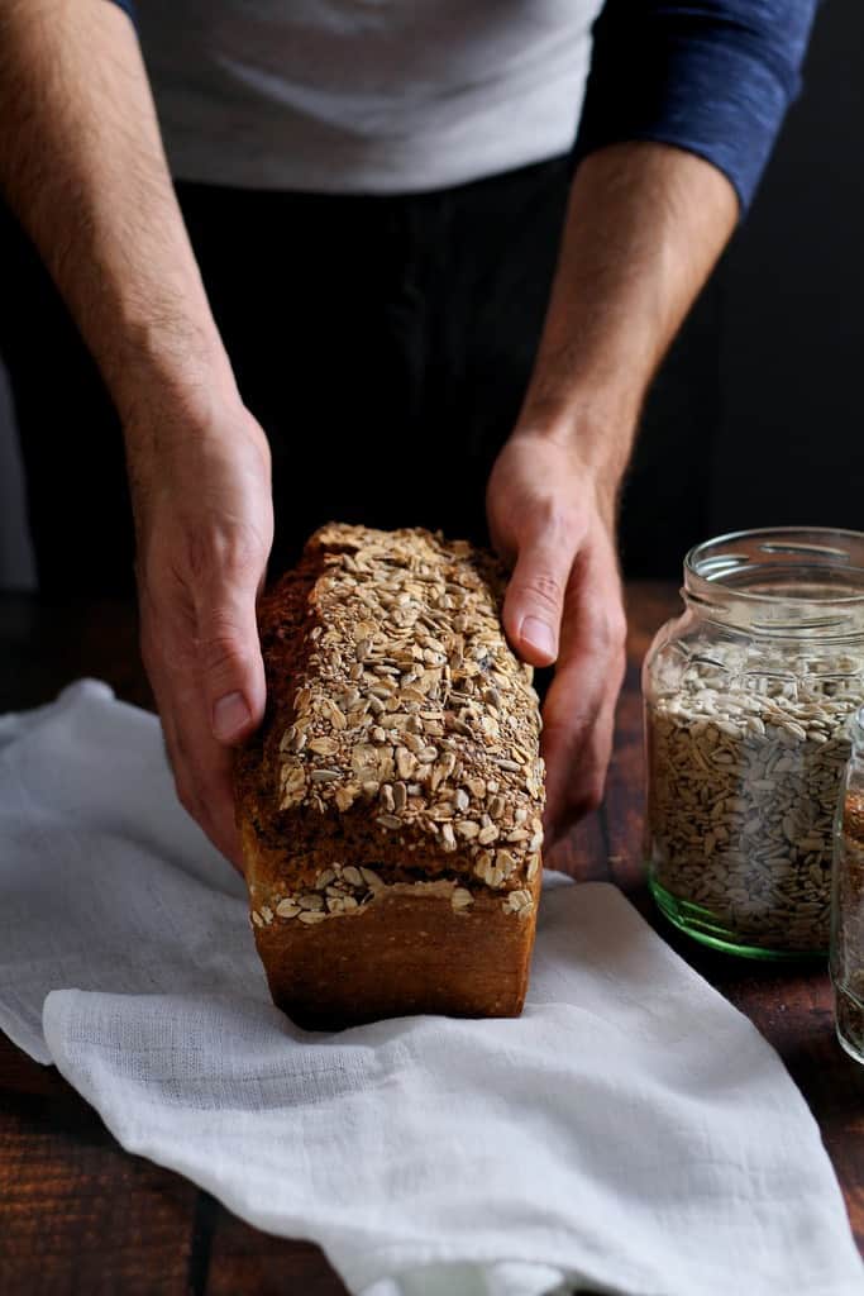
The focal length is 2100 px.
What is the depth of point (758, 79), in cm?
107.1
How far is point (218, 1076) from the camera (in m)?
0.759
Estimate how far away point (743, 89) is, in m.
1.063
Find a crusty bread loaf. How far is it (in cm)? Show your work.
Pixel: (391, 786)
Edge pixels: (387, 533), (395, 1015)
Span in pixels = sqrt((395 - 387)^2 + (1015 - 533)^2) = 482 px
Physical span ≈ 18.0 cm
Distance = focal length * physical span / span in pixels = 2100 * 18.0 / 482 = 78.4 cm
